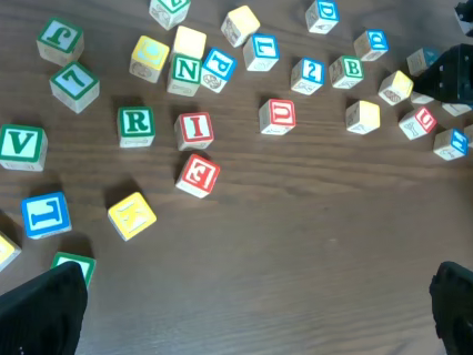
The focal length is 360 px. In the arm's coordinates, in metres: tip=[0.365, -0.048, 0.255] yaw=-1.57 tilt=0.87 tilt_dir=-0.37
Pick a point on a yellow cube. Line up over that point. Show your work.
Yellow cube: at (131, 215)
Where the gripper would land: (139, 280)
Error right in the image ≈ -0.016 m
Error up in the image ≈ 0.052 m
Image right, in the arm's axes = (cos(yaw), sin(yaw)) = (cos(-1.57), sin(-1.57)) = (0.001, -1.000)
Image up, in the arm's axes = (-sin(yaw), cos(yaw)) = (1.000, 0.001)
Move = error right × image right + error up × image up = -0.016 × (0.001, -1.000) + 0.052 × (1.000, 0.001) = (0.052, 0.016) m
New position = tip + move = (0.365, -0.048) + (0.052, 0.016) = (0.417, -0.032) m
Distance to move = √(0.052² + 0.016²) = 0.054 m
Lined up before the move (within 0.02 m)? 0.054 ≥ 0.02, so no
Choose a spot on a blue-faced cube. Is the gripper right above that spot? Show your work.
Blue-faced cube: at (44, 209)
Where the gripper would land: (139, 280)
Error right in the image ≈ -0.082 m
Error up in the image ≈ 0.052 m
Image right, in the arm's axes = (cos(yaw), sin(yaw)) = (cos(-1.57), sin(-1.57)) = (0.001, -1.000)
Image up, in the arm's axes = (-sin(yaw), cos(yaw)) = (1.000, 0.001)
Move = error right × image right + error up × image up = -0.082 × (0.001, -1.000) + 0.052 × (1.000, 0.001) = (0.052, 0.082) m
New position = tip + move = (0.365, -0.048) + (0.052, 0.082) = (0.417, 0.034) m
Distance to move = √(0.052² + 0.082²) = 0.097 m
Lined up (within 0.02 m)? 0.097 ≥ 0.02, so no
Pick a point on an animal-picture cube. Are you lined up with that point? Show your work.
Animal-picture cube: at (61, 39)
Where the gripper would land: (139, 280)
Error right in the image ≈ -0.096 m
Error up in the image ≈ 0.206 m
Image right, in the arm's axes = (cos(yaw), sin(yaw)) = (cos(-1.57), sin(-1.57)) = (0.001, -1.000)
Image up, in the arm's axes = (-sin(yaw), cos(yaw)) = (1.000, 0.001)
Move = error right × image right + error up × image up = -0.096 × (0.001, -1.000) + 0.206 × (1.000, 0.001) = (0.206, 0.096) m
New position = tip + move = (0.365, -0.048) + (0.206, 0.096) = (0.571, 0.048) m
Distance to move = √(0.206² + 0.096²) = 0.227 m
Lined up (within 0.02 m)? 0.227 ≥ 0.02, so no
